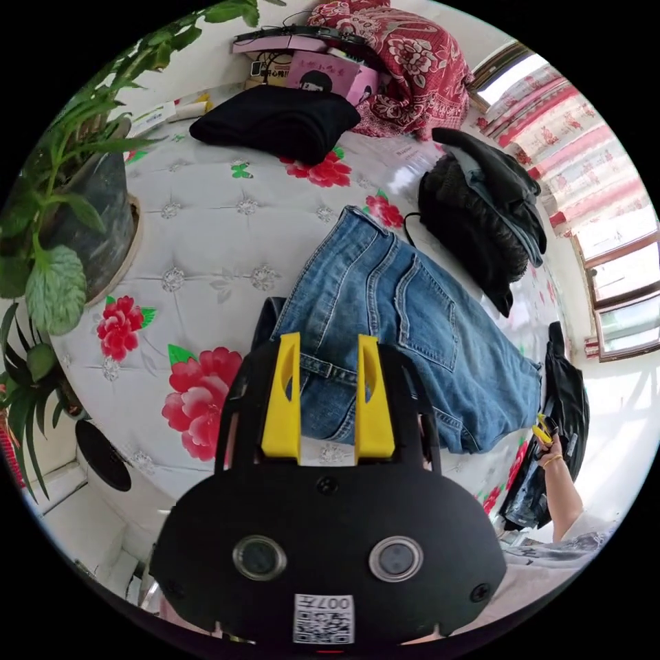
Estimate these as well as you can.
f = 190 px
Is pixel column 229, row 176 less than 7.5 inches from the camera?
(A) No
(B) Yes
A
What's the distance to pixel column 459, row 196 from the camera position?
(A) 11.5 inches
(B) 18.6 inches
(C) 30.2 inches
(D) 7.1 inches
A
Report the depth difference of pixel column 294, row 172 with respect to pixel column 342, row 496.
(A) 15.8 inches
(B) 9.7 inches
B
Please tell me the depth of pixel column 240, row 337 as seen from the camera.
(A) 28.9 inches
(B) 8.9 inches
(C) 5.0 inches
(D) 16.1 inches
B
